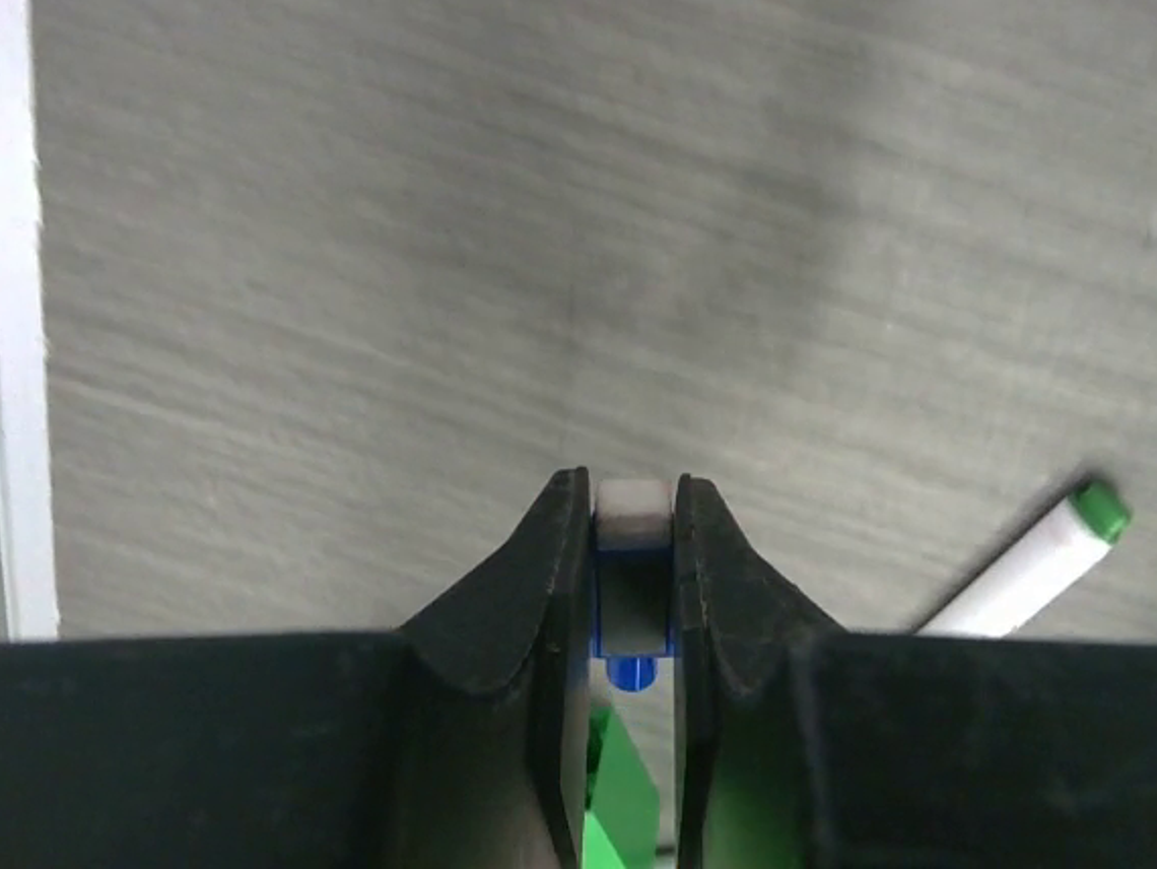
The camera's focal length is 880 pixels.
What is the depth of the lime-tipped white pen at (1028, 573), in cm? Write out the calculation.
Physical size ≈ 1.4 cm
Opposite edges: (1007, 551), (1053, 600)
Size in pixels = √((1053 - 1007)² + (600 - 551)²) = 67 px
Distance = focal length × physical size / size in pixels = 880 × 1.4 / 67 = 18.4 cm
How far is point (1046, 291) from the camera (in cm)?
16.5
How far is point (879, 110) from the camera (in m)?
0.155
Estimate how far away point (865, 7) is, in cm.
14.8
